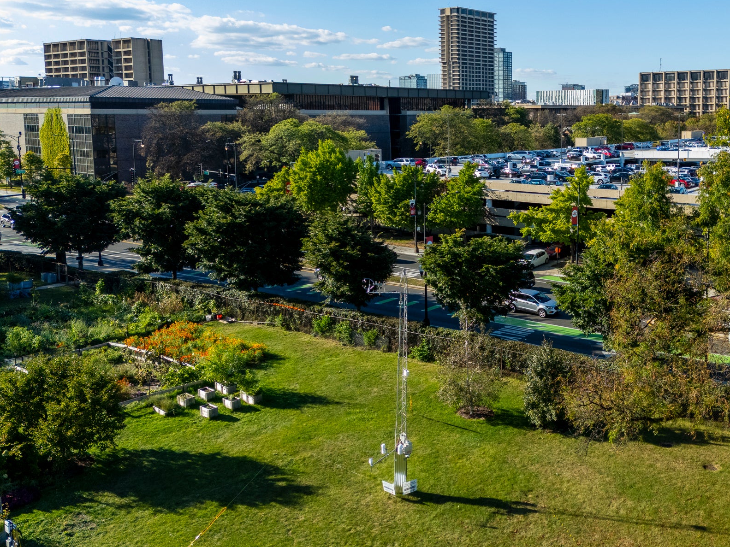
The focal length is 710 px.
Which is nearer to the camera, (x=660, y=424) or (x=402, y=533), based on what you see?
(x=402, y=533)

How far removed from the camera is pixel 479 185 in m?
56.4

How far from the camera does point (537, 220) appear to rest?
171ft

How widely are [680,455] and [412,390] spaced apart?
33.9ft

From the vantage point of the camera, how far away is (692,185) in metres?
63.7

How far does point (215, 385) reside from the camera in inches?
1166

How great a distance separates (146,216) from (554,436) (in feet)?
96.2

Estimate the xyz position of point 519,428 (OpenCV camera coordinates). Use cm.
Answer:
(555, 555, 2545)

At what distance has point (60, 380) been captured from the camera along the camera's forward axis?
23.6 metres

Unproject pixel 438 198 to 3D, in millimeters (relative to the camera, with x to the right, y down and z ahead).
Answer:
(5962, -6069, 57544)

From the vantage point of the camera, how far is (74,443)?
22645 millimetres

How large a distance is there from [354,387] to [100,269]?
31.5 m

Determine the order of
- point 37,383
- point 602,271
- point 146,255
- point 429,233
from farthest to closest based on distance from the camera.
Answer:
1. point 429,233
2. point 146,255
3. point 602,271
4. point 37,383

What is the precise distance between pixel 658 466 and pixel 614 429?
2.34m

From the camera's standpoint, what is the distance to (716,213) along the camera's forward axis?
96.1 ft

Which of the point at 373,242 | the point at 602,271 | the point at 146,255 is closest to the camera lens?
the point at 602,271

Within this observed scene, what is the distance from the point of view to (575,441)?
951 inches

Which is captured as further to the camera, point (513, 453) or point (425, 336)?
point (425, 336)

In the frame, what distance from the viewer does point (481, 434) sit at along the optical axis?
25059mm

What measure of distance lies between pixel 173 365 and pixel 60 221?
22.5m

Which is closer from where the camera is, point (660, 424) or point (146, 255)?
point (660, 424)

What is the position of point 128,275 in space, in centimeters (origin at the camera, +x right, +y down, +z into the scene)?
(-1476, 12, 4495)

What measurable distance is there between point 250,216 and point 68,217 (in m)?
16.7
